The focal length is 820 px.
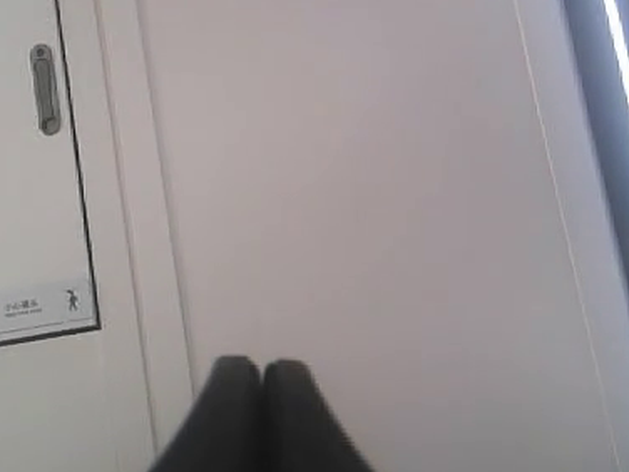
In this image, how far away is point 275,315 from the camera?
44.18 inches

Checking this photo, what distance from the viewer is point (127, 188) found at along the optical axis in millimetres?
1124

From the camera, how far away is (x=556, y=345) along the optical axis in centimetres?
113.6

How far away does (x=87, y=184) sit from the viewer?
3.684 ft

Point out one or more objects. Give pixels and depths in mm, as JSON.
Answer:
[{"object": "door handle", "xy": [46, 91], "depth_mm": 1129}]

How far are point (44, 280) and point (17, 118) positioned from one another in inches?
9.07

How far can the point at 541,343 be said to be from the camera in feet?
3.725

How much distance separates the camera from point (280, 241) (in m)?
1.127

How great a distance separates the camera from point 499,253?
3.741 feet

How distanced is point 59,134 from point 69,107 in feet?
0.134

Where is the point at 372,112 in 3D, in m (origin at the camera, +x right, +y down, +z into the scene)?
(0.080, -0.171, 1.145)

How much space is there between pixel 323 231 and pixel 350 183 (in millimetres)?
77

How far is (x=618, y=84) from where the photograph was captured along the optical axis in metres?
1.116

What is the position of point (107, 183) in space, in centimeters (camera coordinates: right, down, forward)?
(-28.6, -7.3, 112.3)

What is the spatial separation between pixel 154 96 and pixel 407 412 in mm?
553
